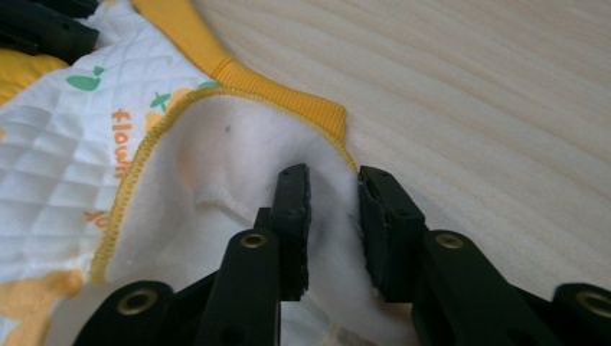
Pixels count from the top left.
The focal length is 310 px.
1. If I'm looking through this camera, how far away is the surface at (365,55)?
Judging by eye, the surface at (365,55) is 5.4 inches from the camera.
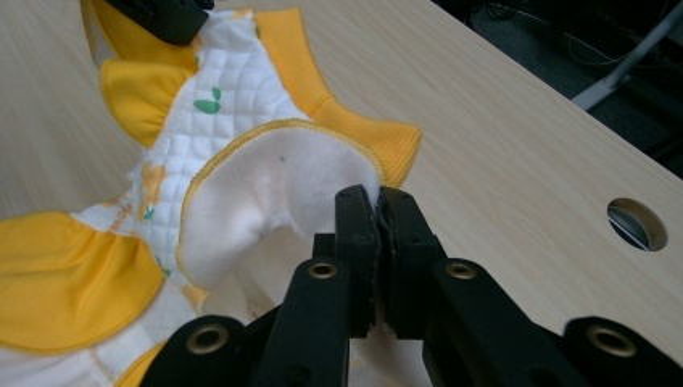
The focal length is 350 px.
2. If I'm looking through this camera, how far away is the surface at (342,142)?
Judging by eye, the surface at (342,142) is 3.6 inches from the camera.
